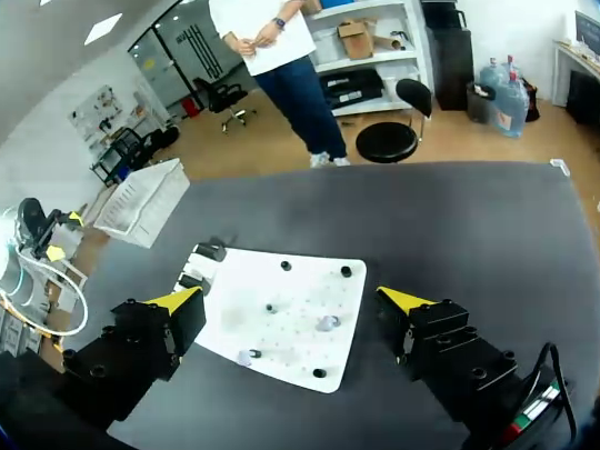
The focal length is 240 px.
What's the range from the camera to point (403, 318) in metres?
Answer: 0.082 m
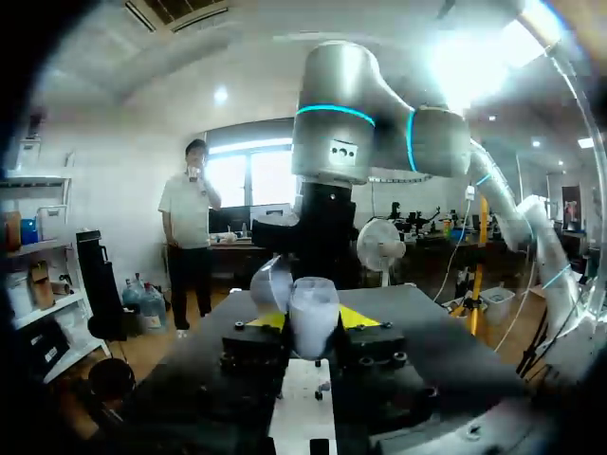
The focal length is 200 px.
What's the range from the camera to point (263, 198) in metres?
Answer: 3.015 m
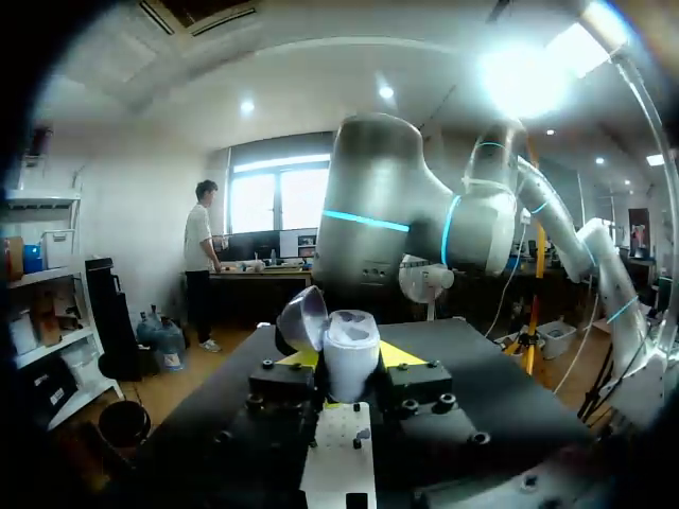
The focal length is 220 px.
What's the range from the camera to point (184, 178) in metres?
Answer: 2.231 m
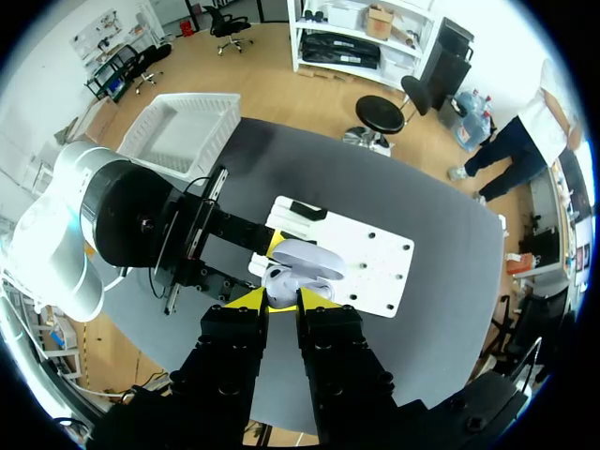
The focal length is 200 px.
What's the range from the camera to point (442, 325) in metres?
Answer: 0.292 m
